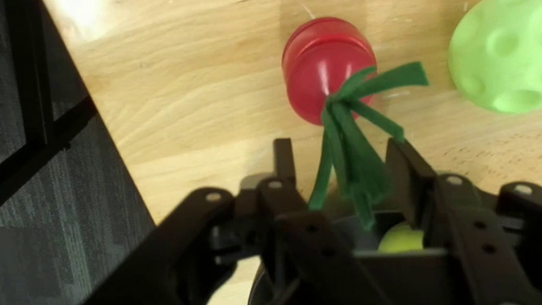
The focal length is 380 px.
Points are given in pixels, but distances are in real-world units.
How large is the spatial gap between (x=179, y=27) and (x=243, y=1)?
40 millimetres

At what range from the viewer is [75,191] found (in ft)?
3.877

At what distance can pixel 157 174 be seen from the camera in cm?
26.0

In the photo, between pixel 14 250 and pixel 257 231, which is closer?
pixel 257 231

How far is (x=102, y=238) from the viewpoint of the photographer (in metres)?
1.240

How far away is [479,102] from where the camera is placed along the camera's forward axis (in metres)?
0.202

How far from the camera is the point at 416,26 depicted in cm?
21.5

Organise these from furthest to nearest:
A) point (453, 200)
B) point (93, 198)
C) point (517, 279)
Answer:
point (93, 198) → point (453, 200) → point (517, 279)

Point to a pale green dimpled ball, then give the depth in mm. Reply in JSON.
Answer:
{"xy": [521, 49], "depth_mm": 173}

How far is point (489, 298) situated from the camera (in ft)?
0.229

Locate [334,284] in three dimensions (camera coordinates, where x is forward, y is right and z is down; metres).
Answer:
(0.074, 0.012, 0.026)

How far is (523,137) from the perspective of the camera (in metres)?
0.237

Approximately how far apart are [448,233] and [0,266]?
1601mm

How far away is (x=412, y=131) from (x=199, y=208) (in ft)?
0.563

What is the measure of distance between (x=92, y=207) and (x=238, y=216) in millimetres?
1218

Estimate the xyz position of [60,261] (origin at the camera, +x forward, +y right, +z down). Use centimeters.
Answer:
(128.9, -69.2, 35.9)

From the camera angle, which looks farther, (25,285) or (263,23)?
(25,285)

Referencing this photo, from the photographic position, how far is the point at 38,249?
128.2cm
